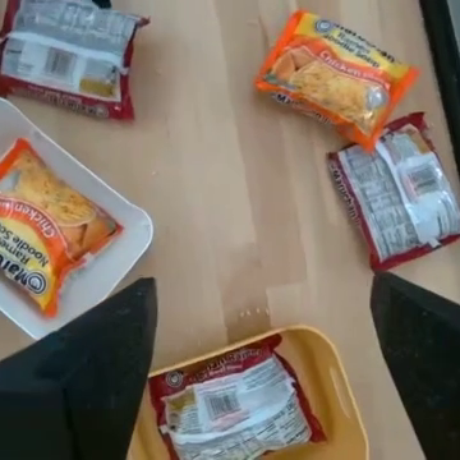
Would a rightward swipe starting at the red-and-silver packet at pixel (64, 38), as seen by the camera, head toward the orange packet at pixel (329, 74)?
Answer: yes
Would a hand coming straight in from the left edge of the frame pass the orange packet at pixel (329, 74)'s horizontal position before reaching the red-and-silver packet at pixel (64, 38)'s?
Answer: no
